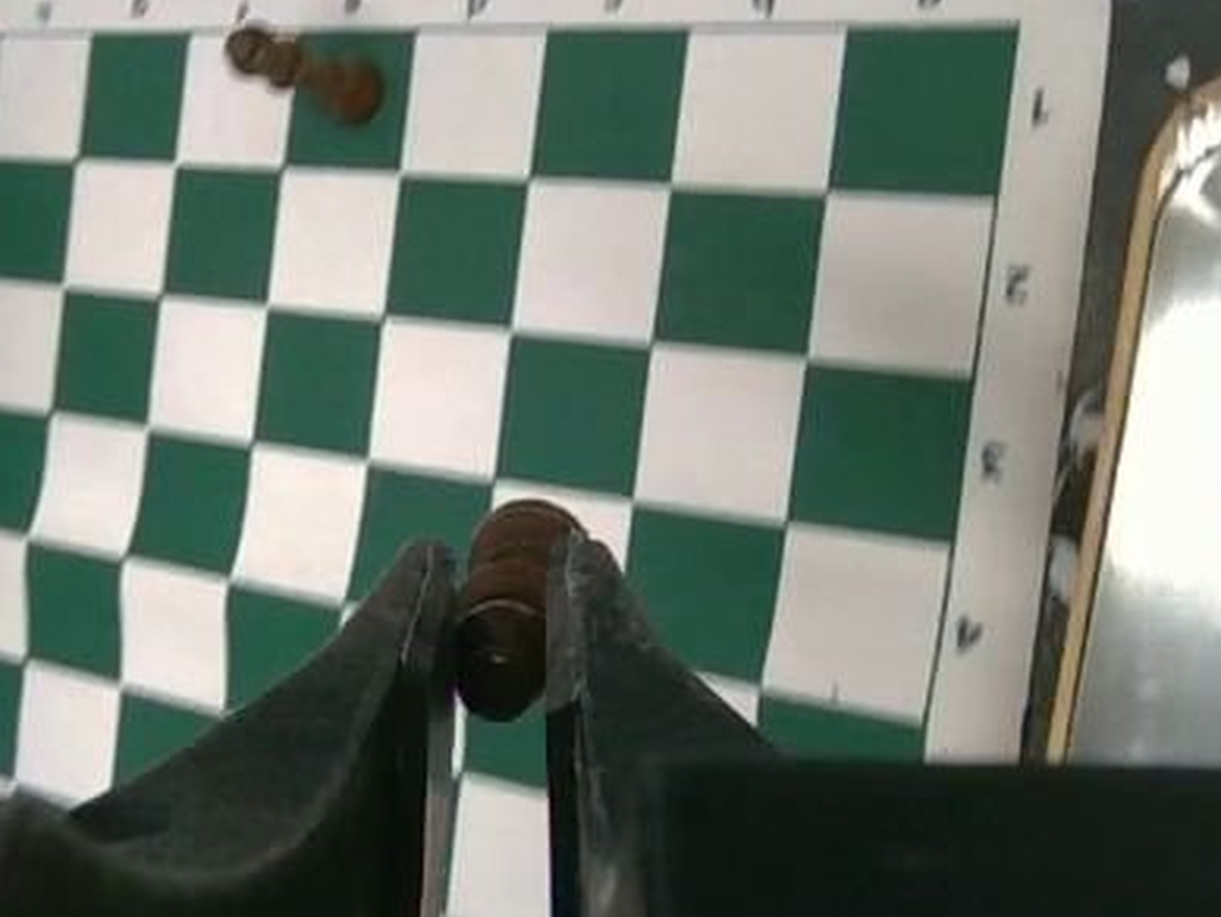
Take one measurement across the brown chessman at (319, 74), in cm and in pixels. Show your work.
Physical size ≈ 4.0 cm
Opposite edges: (233, 33), (380, 104)
Size in pixels = √((380 − 233)² + (104 − 33)²) = 163 px
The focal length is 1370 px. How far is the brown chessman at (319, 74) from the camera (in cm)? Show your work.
Distance from the camera = focal length × physical size ÷ size in pixels = 1370 × 4.0 ÷ 163 = 33.6 cm
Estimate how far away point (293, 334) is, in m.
0.36
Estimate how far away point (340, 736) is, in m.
0.09
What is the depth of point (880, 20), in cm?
29.7
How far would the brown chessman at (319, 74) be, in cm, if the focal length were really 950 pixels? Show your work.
Distance from the camera = focal length × physical size ÷ size in pixels = 950 × 4.0 ÷ 163 = 23.3 cm
